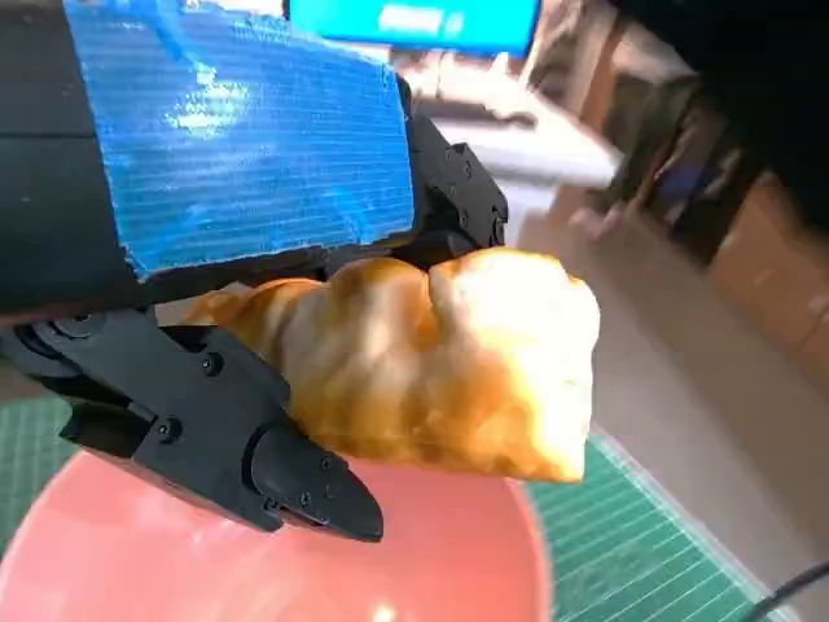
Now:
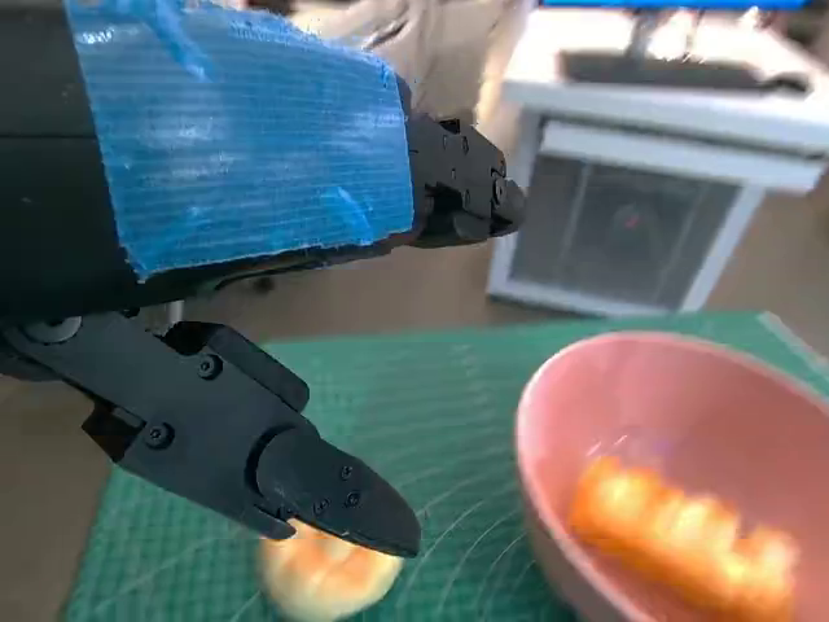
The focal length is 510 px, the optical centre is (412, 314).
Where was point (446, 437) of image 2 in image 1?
hidden
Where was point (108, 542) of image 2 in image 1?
out of view
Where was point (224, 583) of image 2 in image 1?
out of view
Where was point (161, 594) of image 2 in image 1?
out of view
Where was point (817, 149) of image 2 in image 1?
[547, 174]
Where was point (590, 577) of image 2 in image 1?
out of view
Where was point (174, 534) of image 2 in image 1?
out of view
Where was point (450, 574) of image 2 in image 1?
out of view
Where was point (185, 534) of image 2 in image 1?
out of view
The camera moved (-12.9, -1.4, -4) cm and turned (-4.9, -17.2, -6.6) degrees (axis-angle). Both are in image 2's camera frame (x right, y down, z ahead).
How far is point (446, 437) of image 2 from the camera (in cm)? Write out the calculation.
In image 1: hidden, so can't triangulate
Depth ≈ 36.8 cm
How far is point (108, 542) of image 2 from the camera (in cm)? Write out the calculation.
In image 1: out of view, so can't triangulate
Depth ≈ 29.2 cm
